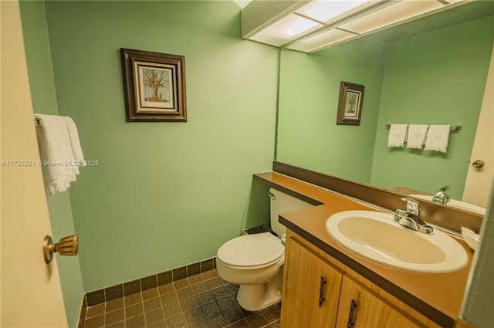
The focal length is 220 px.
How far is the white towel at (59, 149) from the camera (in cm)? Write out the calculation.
Endpoints: (50, 114), (62, 192)
True size ≈ 32.5 cm
Apparent size = √((62 - 50)² + (192 - 114)²) = 79 px
Depth = focal length · true size / apparent size = 220 · 32.5 / 79 = 90.5 cm
